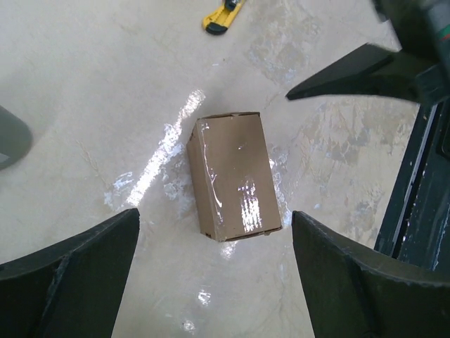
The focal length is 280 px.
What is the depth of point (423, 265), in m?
0.406
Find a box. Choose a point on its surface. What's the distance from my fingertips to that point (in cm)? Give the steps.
Where the fingertips would meet: at (214, 216), depth ~ 14.8 cm
Box: at (227, 151), depth ~ 24.5 cm
Forward = object depth - fingertip depth = 24.5 - 14.8 = 9.7 cm
Right of the fingertips ~ 0.6 cm
Down from the fingertips ~ -4.2 cm
Straight-line distance = sqrt(forward**2 + right**2 + down**2) = sqrt(9.7**2 + 0.6**2 + (-4.2)**2) = 10.6 cm
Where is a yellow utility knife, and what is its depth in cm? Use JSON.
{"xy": [216, 24], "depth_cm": 36.6}
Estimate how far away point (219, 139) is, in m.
0.245
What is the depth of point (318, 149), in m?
0.392
